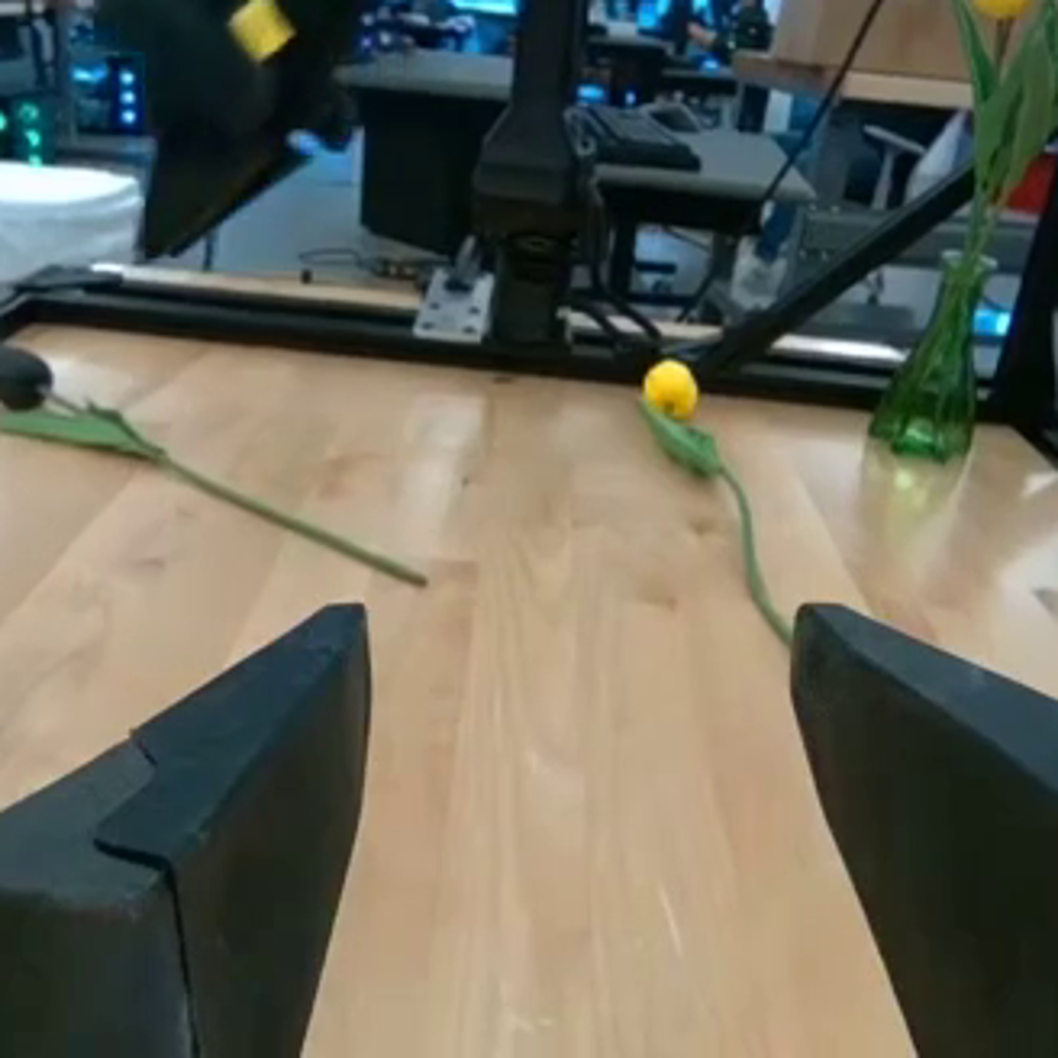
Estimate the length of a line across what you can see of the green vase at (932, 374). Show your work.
Real span ~ 13.5 cm
Edge pixels: (916, 457), (957, 251)
Span in the image = sqrt((957 - 916)**2 + (457 - 251)**2) = 210 px
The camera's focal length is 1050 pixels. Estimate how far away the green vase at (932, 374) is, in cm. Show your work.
Distance from the camera = focal length * real span / span in the image = 1050 * 13.5 / 210 = 67.5 cm
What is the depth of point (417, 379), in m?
0.74
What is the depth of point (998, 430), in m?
0.76
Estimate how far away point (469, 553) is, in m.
0.52
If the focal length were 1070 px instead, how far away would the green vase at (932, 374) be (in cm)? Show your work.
Distance from the camera = focal length * real span / span in the image = 1070 * 13.5 / 210 = 68.8 cm
